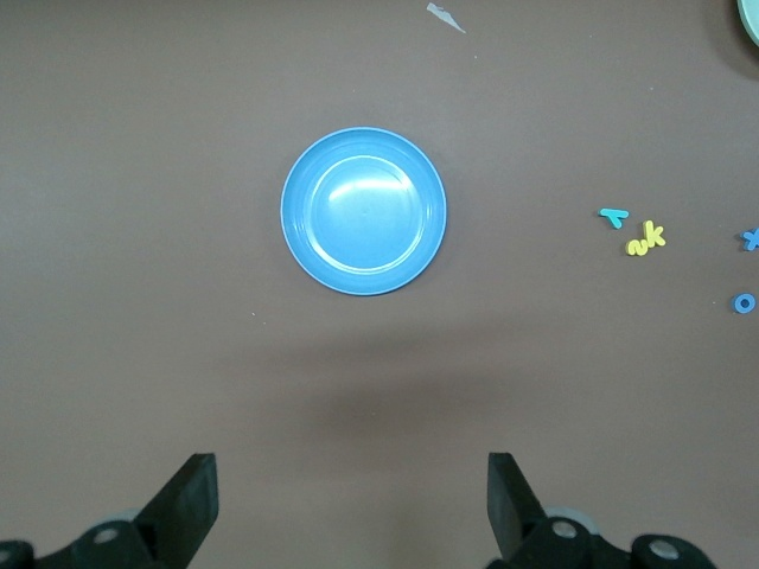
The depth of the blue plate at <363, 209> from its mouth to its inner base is 0.6 in.
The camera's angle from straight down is 6°.
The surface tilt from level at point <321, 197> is 5°.
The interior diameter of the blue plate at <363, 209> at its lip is 7.3 in.
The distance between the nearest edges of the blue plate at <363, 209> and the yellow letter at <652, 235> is 9.8 in.
